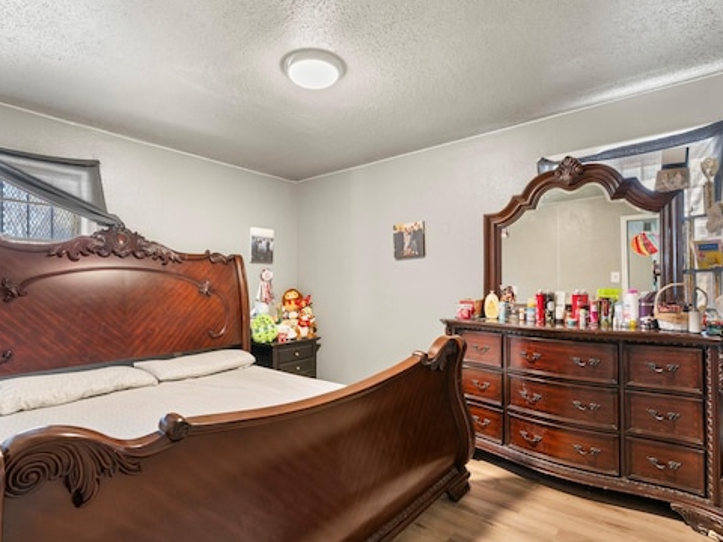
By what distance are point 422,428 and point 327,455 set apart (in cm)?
69

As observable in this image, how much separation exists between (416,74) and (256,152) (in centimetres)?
180

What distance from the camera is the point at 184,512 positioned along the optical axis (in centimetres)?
108

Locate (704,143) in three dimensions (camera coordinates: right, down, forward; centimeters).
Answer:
(198, -74, 229)

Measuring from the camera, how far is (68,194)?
2.64m

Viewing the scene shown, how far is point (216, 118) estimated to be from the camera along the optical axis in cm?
282

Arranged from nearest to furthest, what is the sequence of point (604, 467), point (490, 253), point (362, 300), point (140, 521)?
point (140, 521) < point (604, 467) < point (490, 253) < point (362, 300)

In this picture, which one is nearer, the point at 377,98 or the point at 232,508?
the point at 232,508

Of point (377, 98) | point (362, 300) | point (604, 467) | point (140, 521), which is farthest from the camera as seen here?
point (362, 300)

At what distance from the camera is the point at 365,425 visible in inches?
64.2

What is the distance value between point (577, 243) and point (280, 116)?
2291 millimetres

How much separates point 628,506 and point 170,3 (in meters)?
3.42

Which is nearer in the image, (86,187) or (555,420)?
(555,420)

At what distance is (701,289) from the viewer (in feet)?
7.03

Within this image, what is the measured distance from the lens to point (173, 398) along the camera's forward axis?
230 centimetres

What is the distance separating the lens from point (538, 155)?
2.94 meters

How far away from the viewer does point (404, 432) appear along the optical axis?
1850 millimetres

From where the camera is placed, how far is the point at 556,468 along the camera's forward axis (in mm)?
2291

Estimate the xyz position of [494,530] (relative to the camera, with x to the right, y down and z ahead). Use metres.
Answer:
(0.67, 1.32, 1.94)

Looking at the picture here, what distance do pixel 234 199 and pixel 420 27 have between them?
260 cm

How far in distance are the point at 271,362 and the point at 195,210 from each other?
159cm

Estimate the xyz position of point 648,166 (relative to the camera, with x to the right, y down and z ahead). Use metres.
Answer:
(1.81, -0.66, 2.48)

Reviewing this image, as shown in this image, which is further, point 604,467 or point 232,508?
point 604,467
